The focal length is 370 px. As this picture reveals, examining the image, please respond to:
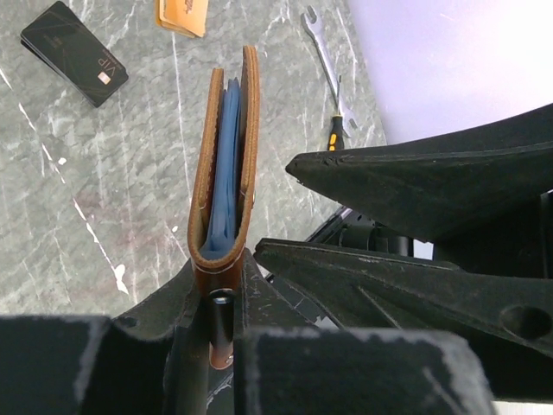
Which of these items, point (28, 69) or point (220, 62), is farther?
point (220, 62)

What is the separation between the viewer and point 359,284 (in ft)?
0.387

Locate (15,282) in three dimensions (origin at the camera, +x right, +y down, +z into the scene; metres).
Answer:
(-0.235, 0.067, 0.312)

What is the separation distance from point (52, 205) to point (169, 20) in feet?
0.820

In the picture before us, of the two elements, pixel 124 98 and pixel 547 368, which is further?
pixel 124 98

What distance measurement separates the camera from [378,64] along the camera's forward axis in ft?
2.520

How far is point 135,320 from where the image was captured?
0.073m

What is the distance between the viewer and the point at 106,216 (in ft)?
1.224

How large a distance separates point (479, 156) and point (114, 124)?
0.355m

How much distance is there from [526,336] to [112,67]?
15.86 inches

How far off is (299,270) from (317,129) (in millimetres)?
527

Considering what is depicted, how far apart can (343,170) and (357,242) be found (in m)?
0.479

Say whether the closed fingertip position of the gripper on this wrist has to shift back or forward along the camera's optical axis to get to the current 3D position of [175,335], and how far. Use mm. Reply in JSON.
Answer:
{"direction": "back", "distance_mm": 82}

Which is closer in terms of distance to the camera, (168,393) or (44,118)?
(168,393)

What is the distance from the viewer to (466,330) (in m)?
0.103

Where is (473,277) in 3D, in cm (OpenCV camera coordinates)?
(5.3, 1.9, 10.5)

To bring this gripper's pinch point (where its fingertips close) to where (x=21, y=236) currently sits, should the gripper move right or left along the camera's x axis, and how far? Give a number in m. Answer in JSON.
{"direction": "left", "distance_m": 0.212}

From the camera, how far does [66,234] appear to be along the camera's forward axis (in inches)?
13.59

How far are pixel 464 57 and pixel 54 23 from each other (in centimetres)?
63.5

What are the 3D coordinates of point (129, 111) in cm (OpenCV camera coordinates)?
(-16.1, -10.4, 39.3)

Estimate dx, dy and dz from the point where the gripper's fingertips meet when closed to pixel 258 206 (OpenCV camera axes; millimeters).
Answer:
(-6, -20, 380)

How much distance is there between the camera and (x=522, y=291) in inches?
3.85

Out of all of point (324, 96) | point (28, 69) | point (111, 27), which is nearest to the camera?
point (28, 69)

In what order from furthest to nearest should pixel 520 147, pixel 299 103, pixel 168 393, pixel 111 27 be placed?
1. pixel 299 103
2. pixel 111 27
3. pixel 520 147
4. pixel 168 393

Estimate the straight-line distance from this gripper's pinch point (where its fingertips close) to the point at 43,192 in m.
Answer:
0.272

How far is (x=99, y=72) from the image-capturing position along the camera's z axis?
363mm

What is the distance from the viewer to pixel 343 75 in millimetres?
682
